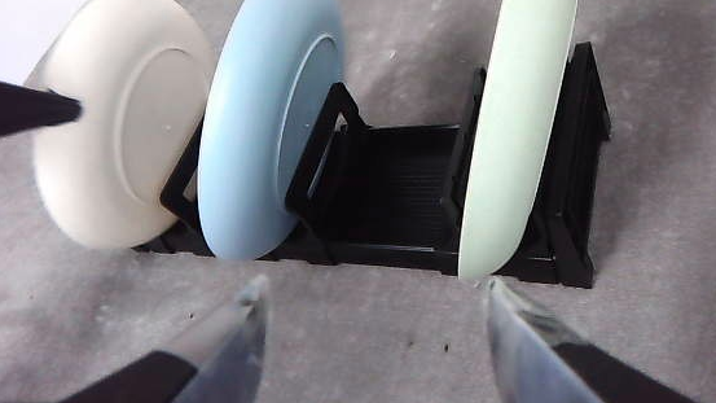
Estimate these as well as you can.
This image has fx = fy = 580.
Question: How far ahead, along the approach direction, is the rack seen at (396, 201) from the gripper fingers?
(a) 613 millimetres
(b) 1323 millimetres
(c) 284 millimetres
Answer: c

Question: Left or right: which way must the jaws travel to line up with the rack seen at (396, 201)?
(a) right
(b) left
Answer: a

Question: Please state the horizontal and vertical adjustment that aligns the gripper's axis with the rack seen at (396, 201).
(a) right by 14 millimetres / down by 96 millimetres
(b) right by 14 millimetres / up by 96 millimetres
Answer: a

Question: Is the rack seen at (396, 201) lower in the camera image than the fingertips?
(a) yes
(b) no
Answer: b

